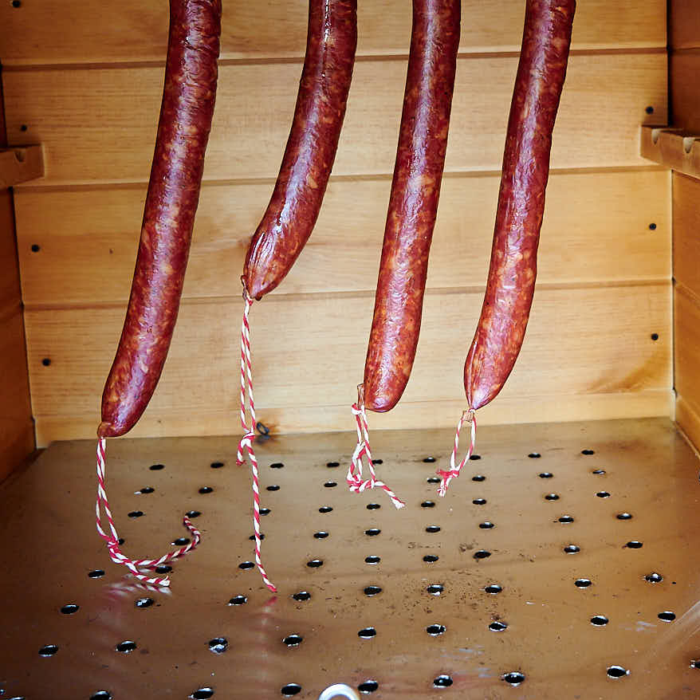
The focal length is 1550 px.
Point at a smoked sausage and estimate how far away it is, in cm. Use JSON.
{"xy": [171, 164], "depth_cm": 98.4}
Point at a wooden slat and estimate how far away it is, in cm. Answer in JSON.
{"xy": [344, 234], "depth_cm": 126.3}
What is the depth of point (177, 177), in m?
0.985
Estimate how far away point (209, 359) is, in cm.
127.5
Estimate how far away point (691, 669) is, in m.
0.941
